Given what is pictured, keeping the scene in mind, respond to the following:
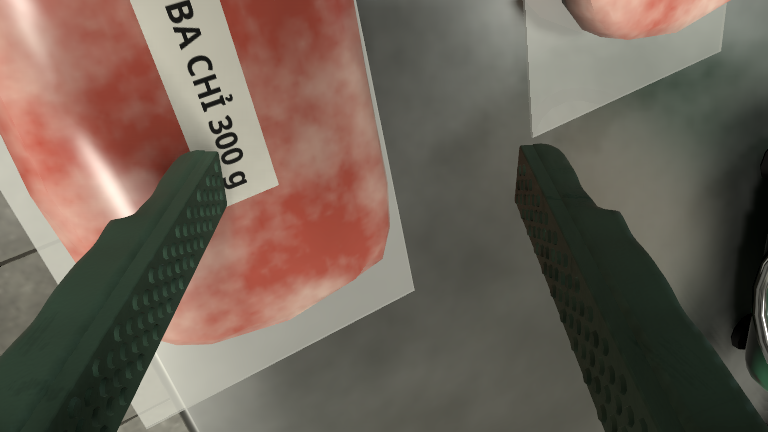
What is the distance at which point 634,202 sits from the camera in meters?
0.312

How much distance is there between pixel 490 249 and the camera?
0.274 m

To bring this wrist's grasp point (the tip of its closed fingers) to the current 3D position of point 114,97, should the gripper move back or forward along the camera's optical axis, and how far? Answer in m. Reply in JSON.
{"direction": "back", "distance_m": 0.019}

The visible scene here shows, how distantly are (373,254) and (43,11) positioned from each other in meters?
0.122

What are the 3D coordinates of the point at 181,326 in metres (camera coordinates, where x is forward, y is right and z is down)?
(0.187, -0.062, 0.034)

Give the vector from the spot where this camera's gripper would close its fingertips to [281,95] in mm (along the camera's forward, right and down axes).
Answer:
(1, -24, -22)

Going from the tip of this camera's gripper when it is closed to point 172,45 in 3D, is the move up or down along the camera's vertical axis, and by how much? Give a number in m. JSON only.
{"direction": "up", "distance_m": 0.031}

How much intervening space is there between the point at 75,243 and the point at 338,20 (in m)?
0.094

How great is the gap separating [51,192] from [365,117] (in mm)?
88

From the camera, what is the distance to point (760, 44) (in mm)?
309

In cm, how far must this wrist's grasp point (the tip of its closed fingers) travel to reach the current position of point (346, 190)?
2.7

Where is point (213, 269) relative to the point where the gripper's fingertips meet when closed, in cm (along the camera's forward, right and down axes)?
(1.4, -4.7, 2.7)

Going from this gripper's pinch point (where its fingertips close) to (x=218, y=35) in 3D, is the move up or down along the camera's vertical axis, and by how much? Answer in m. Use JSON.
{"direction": "up", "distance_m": 0.034}

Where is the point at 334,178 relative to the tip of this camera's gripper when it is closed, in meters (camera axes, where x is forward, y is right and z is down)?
(0.021, -0.011, 0.000)

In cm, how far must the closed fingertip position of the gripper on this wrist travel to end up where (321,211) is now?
3.0

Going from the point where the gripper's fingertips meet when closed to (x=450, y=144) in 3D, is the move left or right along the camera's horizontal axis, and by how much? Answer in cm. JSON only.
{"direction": "right", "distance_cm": 3.0}

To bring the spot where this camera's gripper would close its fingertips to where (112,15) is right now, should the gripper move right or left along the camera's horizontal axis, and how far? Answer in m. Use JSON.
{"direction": "left", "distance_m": 0.059}

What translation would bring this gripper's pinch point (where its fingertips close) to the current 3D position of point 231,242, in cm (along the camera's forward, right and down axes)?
(1.3, -4.1, 1.9)

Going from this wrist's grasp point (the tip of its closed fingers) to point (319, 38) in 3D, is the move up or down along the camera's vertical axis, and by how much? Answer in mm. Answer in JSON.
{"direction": "up", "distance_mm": 38}

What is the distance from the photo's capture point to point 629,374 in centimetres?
8.8
